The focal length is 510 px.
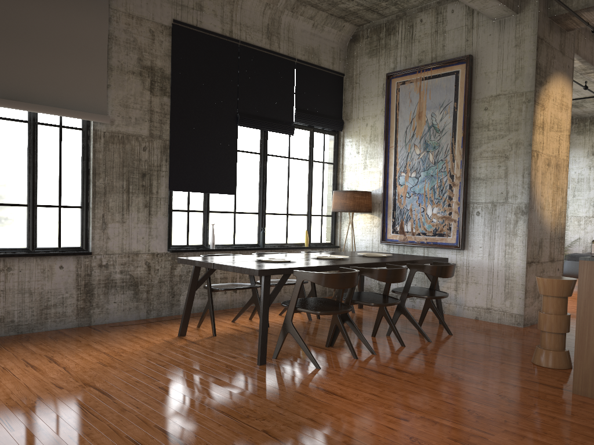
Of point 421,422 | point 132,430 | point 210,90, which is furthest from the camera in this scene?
point 210,90

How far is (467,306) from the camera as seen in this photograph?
833 centimetres

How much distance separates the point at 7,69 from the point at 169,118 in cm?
217

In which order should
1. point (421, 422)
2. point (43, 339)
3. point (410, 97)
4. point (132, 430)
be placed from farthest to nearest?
point (410, 97) > point (43, 339) > point (421, 422) > point (132, 430)

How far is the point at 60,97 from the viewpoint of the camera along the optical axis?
6492 millimetres

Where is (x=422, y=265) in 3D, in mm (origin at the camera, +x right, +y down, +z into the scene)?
(1609, 343, 6619)

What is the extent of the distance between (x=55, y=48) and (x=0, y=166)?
5.30 feet

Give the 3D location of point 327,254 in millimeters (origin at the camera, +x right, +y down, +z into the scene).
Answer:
(458, 235, 7733)

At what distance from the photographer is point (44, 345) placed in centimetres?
586

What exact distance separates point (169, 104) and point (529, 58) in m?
5.35

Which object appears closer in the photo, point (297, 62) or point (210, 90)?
point (210, 90)

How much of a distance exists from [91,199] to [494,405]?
5454 millimetres

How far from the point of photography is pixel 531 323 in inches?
310

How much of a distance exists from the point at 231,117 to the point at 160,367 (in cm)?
461

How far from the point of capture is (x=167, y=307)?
773 centimetres

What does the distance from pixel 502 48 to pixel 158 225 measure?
5856mm

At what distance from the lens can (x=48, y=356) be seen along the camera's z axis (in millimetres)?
5425

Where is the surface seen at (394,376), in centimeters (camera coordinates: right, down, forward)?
(96, 136, 508)

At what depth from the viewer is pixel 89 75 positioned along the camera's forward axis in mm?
6735

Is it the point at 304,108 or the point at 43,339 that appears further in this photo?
the point at 304,108

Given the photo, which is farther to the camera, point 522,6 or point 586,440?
point 522,6

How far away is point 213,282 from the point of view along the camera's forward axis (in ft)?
27.2

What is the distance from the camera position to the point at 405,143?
29.9 feet
